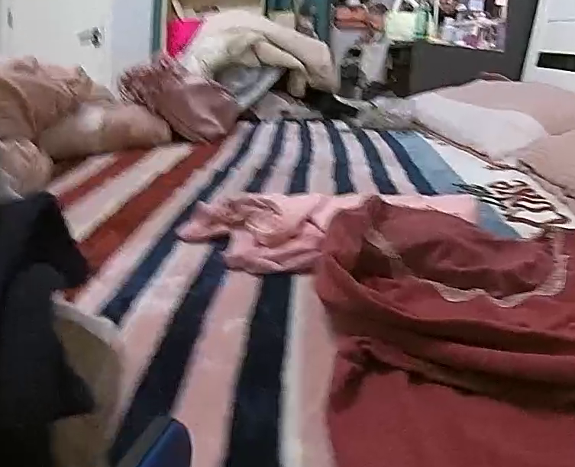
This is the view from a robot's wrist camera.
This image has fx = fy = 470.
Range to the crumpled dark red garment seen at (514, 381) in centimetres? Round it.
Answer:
26 cm
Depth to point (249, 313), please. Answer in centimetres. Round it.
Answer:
37 cm
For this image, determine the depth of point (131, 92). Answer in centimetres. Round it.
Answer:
106 cm
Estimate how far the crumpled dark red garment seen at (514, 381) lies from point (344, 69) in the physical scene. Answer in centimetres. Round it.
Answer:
249 cm
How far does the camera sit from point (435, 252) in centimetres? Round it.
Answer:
40 cm
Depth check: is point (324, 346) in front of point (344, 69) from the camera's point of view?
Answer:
Yes
